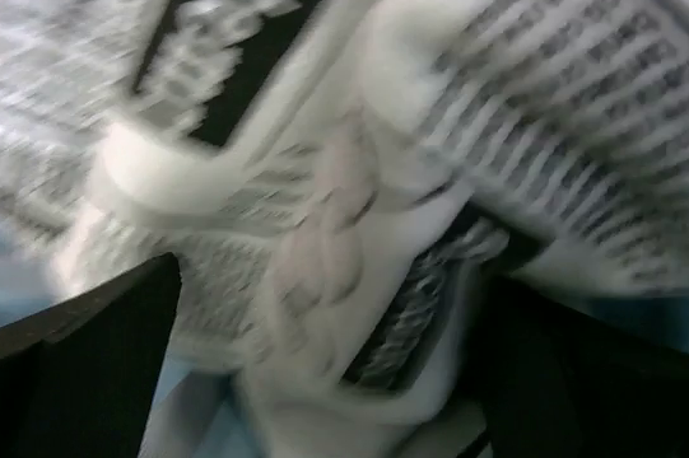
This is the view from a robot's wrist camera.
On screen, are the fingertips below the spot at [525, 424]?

No.

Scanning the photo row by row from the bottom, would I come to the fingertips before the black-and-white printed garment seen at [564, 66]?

Yes.

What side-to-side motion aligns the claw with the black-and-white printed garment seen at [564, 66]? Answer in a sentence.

The lateral shift required before the jaws line up with the black-and-white printed garment seen at [564, 66] is 1.7 in right.

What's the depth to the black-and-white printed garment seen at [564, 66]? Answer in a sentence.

The range from the camera to the black-and-white printed garment seen at [564, 66] is 3.1 in.

